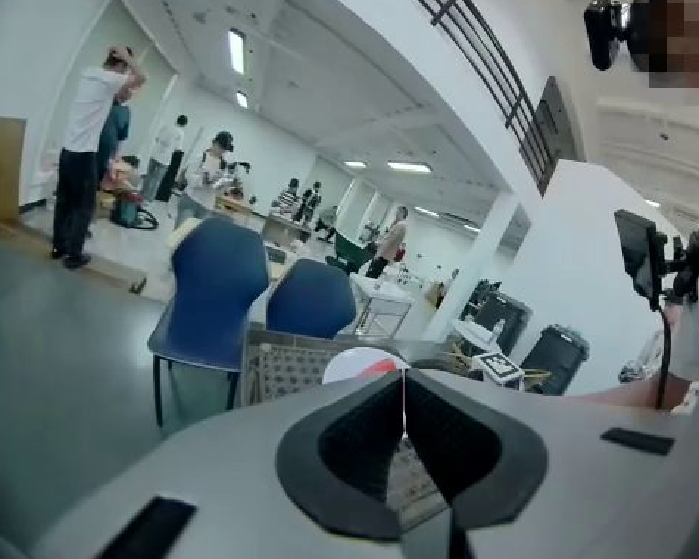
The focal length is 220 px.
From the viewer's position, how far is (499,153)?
196.0cm

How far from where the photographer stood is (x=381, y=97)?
92.81 inches

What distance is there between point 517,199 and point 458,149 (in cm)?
113.3

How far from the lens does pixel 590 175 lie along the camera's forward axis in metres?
2.012

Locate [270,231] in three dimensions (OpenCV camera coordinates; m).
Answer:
(-1.465, -0.852, 4.009)

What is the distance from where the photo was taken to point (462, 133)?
181.7cm

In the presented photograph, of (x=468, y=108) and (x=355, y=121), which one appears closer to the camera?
(x=468, y=108)

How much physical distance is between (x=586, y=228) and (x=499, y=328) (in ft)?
8.230

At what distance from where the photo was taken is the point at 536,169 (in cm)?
268.3

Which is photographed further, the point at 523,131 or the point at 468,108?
the point at 523,131

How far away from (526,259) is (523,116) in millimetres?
2231

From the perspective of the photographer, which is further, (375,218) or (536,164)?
(375,218)

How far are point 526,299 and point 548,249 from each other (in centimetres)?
89.1

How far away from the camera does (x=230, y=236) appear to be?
3.374 ft

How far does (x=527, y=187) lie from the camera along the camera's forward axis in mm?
2442

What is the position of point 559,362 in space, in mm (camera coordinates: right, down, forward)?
(2223, 979, 1684)

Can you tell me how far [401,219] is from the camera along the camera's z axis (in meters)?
3.571

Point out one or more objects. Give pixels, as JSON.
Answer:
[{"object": "plate", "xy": [353, 364]}]
